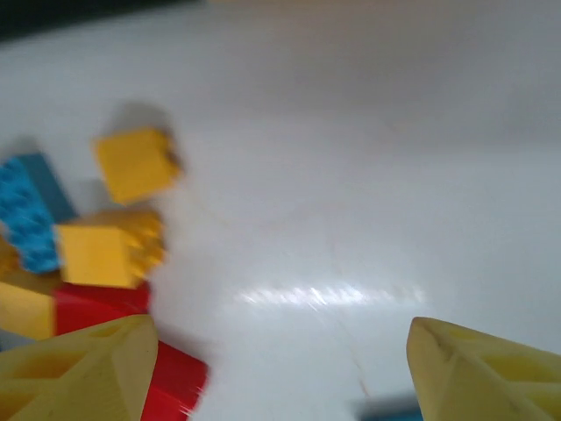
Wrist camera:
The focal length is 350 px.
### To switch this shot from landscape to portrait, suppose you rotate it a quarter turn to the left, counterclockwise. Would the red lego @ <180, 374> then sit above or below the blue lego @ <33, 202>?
Above

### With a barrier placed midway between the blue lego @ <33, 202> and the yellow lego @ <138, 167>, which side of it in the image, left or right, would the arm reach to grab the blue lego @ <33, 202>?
Left

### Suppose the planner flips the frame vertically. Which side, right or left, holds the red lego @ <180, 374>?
Left

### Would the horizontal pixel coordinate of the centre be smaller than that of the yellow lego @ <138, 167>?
No

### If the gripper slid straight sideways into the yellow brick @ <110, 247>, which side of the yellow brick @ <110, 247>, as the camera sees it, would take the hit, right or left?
Right

